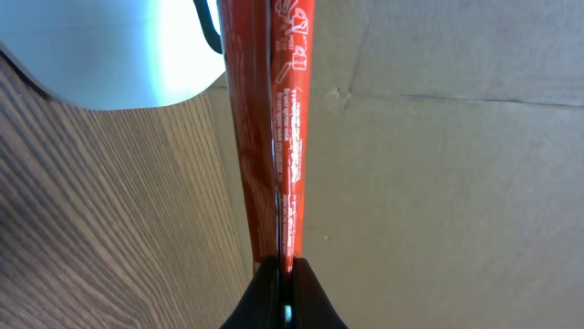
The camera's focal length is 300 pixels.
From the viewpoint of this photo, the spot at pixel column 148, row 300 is 18.5 cm away.
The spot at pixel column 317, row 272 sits 41.3 cm from the camera.
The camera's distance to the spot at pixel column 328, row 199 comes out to 32.2 cm.
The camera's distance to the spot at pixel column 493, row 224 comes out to 30.5 cm.
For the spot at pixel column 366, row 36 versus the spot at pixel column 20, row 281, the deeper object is the spot at pixel column 366, row 36.
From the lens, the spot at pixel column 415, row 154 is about 26.9 cm away.
